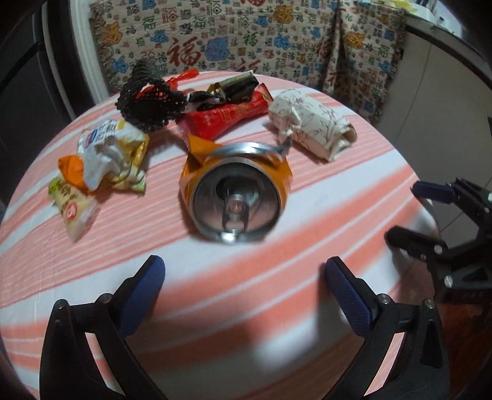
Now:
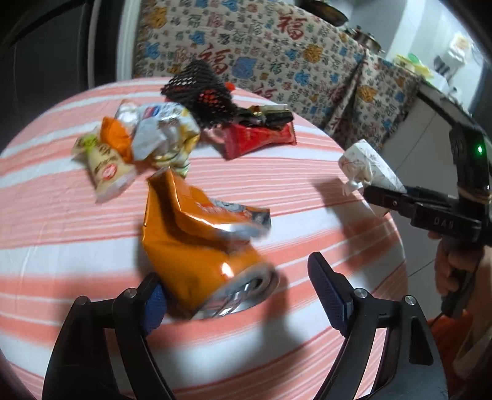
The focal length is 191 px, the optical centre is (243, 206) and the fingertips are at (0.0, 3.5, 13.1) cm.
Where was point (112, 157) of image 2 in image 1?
[72, 195]
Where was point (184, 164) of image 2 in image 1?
[137, 178]
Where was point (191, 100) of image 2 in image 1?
[127, 108]
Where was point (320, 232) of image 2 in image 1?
[320, 213]
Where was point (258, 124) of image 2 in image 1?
[218, 102]
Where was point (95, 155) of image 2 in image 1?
[59, 198]
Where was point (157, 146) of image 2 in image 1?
[107, 170]
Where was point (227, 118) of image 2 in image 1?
[177, 110]
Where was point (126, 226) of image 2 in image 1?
[98, 259]
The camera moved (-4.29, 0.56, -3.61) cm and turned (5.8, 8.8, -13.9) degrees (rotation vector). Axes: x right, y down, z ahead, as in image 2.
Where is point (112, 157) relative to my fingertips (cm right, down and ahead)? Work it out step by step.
In image 1: (72, 195)
Lens distortion: too large to triangulate
Estimated depth ≈ 12.3 cm
Right of the camera ≈ -10.5 cm
Down from the camera ≈ -3.9 cm
From the fingertips = (right, down, depth) − fingertips = (-10.5, -3.9, 12.3) − (0.0, 3.5, 13.1) = (-10.5, -7.4, -0.8) cm
Between the fingers? no
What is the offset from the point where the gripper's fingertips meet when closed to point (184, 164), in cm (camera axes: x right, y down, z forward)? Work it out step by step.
In image 1: (137, 178)
Lens distortion: too large to triangulate
Estimated depth ≈ 15.2 cm
Right of the camera ≈ -5.0 cm
Down from the camera ≈ -3.5 cm
From the fingertips = (right, down, depth) − fingertips = (-5.0, -3.5, 15.2) − (0.0, 3.5, 13.1) = (-5.0, -7.0, 2.1) cm
Between the fingers? no
